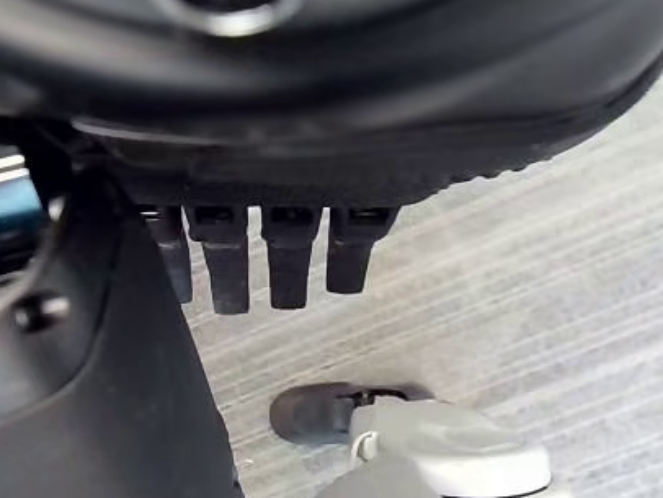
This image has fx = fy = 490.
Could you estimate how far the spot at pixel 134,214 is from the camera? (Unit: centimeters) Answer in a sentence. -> The camera is separated from the spot at pixel 134,214 by 7.2 centimeters.
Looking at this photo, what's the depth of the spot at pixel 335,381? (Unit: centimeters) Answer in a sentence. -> The spot at pixel 335,381 lies at roughly 60.1 centimeters from the camera.
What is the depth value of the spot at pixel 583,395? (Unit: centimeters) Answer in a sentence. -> Relative to the camera, the spot at pixel 583,395 sits at a depth of 59.1 centimeters.
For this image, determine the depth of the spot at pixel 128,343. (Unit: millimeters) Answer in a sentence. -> In this image, the depth of the spot at pixel 128,343 is roughly 61 millimeters.
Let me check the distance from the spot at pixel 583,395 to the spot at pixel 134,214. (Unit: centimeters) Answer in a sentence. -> The vector from the spot at pixel 583,395 to the spot at pixel 134,214 has a length of 62.7 centimeters.
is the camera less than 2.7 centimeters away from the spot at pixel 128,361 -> No.
